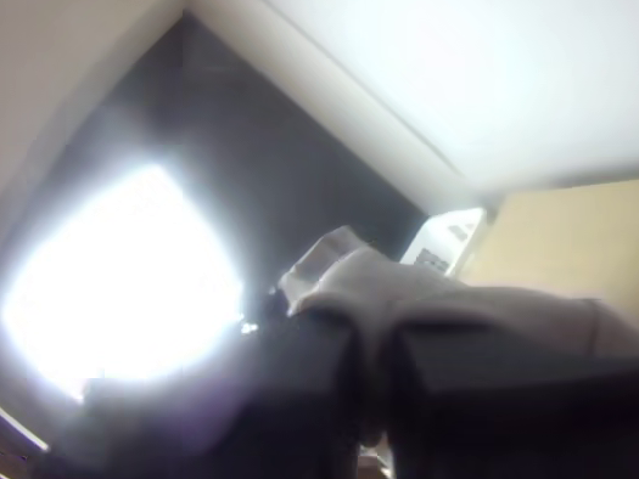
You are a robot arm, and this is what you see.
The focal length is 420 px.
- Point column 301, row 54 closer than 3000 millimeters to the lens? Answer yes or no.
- Yes.
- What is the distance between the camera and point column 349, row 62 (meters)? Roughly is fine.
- Approx. 1.26 meters.
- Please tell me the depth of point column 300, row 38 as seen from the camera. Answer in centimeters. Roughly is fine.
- Approx. 133 centimeters.
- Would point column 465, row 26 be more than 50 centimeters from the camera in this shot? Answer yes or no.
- Yes.
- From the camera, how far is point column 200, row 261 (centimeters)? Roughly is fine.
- Approx. 108 centimeters.
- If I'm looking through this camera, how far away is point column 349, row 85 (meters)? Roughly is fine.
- Approx. 1.40 meters.
